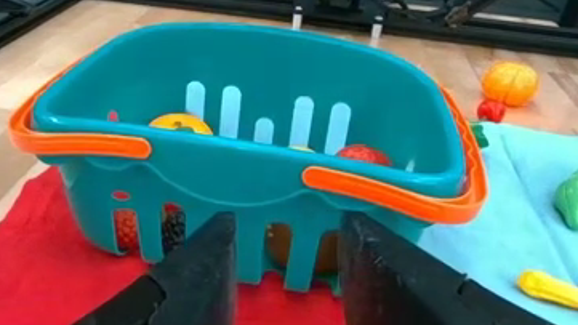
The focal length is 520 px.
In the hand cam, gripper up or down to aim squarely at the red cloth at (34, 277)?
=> Down
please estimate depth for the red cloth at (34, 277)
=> About 0.283 m
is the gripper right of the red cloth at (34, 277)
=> Yes
